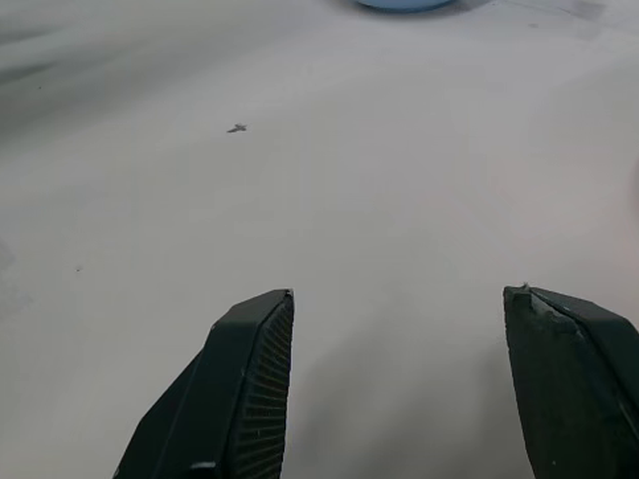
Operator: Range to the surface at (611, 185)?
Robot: 188 mm
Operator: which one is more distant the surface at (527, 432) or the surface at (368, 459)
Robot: The surface at (368, 459)
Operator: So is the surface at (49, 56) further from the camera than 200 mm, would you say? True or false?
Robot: True
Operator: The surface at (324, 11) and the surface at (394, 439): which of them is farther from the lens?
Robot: The surface at (324, 11)
